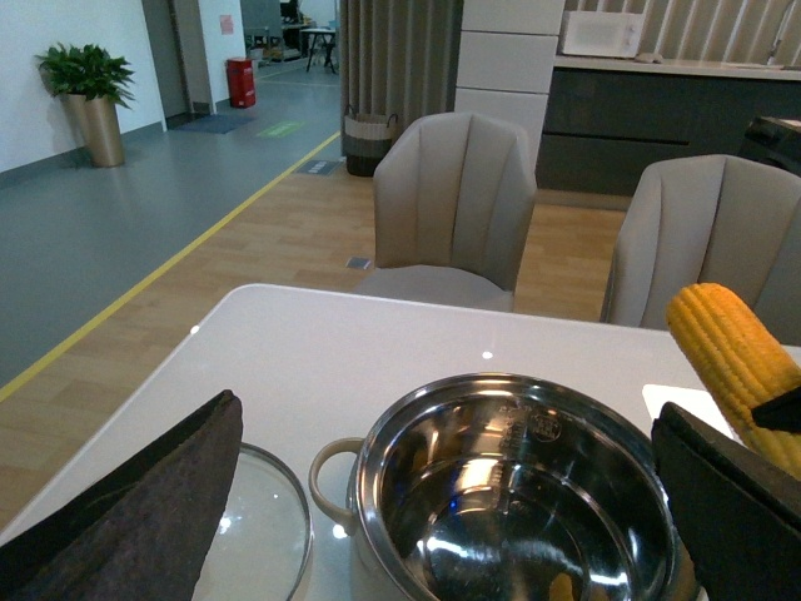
Q1. to point at the pot at pixel (498, 485) how must the gripper move in left right and up down
Measure in centimeters.
A1. right by 8.2 centimetres, down by 30.0 centimetres

Q2. Exercise: find the lateral displacement from the fingertips to the corn at pixel (741, 363). Measure in centimeters.
A2. right by 17.6 centimetres

Q3. Along the approach direction, how far is the pot at pixel (498, 485) past the fingertips in centimeters?
A3. 23.7 centimetres

Q4. How far in front of the tool tip does the corn at pixel (741, 363) sit along the approach axis, ignoring sideways offset in centimeters?
A4. 13.9 centimetres

